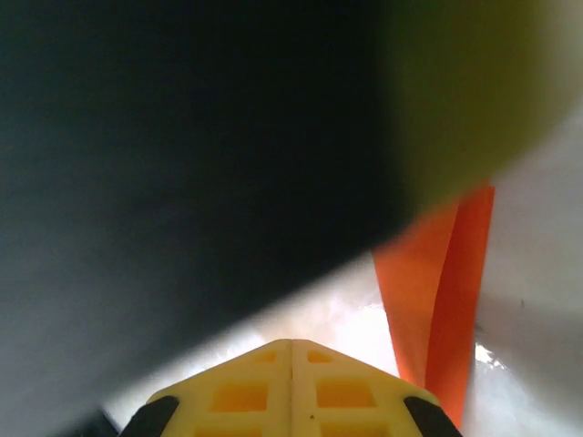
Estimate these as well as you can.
If I'm looking through this camera, how far away is the surface at (549, 401) in mm? 88 mm
Distance of the surface at (370, 314) from the lens in mm? 121 mm
Camera distance of the surface at (511, 218) in mm? 89 mm
What's the depth to the surface at (375, 371) in mm? 71 mm
What distance is the surface at (484, 317) from the camera at in mm? 96 mm
Estimate the distance between the camera and the surface at (414, 278). I need it in mm. 109 mm
what is distance of the surface at (457, 387) to the camera
I need it in mm. 104 mm
